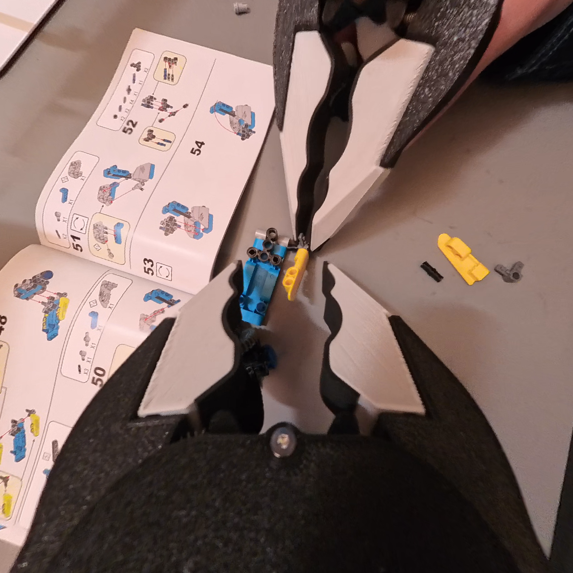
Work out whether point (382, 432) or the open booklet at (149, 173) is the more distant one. The open booklet at (149, 173) is further.
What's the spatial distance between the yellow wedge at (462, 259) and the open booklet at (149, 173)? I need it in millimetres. approx 225 mm
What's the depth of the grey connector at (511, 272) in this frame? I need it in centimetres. It's roughly 16.1 cm from the lens.
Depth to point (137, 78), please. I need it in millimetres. 184 mm from the camera.
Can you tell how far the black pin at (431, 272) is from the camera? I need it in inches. Around 6.4 in.
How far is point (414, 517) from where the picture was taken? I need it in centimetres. Approximately 4.2 cm.
